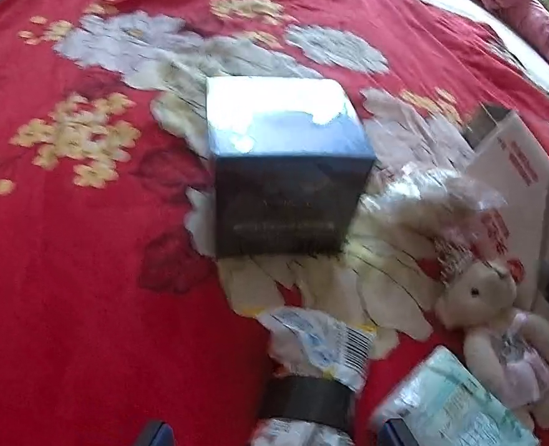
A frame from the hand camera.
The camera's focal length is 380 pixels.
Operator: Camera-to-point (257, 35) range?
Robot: 36.3 cm.
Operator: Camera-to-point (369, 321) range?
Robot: 19.0 cm.
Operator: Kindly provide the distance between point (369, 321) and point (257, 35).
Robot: 30.9 cm.
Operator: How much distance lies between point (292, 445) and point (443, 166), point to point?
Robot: 23.8 cm.
